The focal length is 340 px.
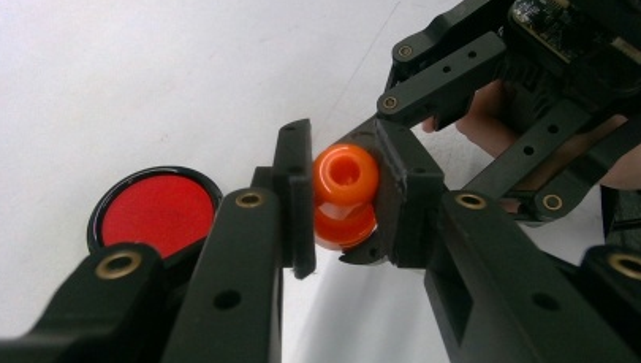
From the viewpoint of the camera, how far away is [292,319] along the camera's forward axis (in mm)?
170

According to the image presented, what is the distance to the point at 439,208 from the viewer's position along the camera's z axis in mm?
78

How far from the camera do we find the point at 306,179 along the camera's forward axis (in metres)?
0.08

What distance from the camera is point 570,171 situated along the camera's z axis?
10.4 centimetres

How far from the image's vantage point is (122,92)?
242 mm

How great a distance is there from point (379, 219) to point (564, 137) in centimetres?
6.5

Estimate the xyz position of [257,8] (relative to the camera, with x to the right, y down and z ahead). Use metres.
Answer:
(-0.060, -0.163, 0.323)

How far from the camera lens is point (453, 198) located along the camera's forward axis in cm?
7.6

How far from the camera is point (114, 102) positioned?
23.6 cm

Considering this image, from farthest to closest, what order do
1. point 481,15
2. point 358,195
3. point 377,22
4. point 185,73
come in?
point 377,22, point 185,73, point 481,15, point 358,195

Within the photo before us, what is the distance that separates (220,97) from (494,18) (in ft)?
0.60

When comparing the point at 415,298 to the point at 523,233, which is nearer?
the point at 523,233

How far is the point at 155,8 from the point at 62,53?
8.8 cm

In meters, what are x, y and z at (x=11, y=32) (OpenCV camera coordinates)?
(-0.237, -0.114, 0.261)

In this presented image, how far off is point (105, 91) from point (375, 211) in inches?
9.03

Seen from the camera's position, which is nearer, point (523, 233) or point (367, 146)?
point (523, 233)

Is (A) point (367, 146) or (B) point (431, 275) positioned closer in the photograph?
(B) point (431, 275)

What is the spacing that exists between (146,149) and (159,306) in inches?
7.14

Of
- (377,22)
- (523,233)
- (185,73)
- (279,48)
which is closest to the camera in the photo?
(523,233)

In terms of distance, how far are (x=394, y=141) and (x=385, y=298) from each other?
4.52 inches

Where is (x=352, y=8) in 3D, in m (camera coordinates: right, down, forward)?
(0.032, -0.173, 0.344)

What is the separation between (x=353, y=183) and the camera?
3.96 inches

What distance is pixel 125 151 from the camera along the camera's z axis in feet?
0.70
